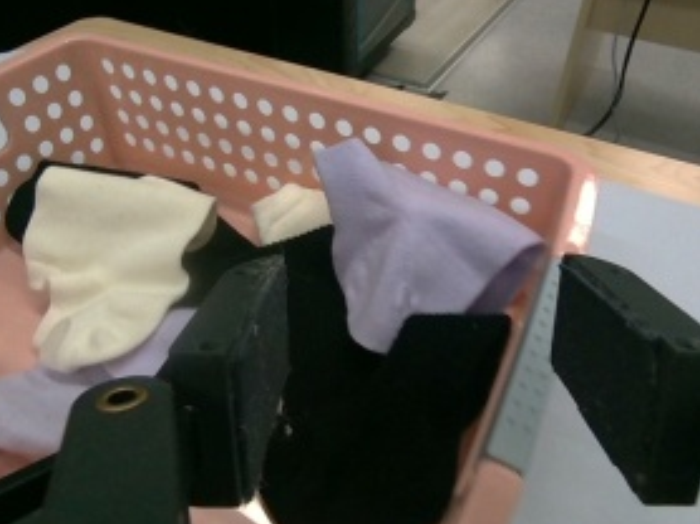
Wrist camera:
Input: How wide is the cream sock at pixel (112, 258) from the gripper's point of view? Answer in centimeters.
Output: 8.0 cm.
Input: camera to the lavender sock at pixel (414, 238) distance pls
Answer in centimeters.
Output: 21.5 cm.
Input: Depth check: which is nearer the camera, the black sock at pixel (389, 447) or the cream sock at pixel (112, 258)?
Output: The black sock.
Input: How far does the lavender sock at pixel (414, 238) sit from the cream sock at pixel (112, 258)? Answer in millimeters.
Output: 146 mm.
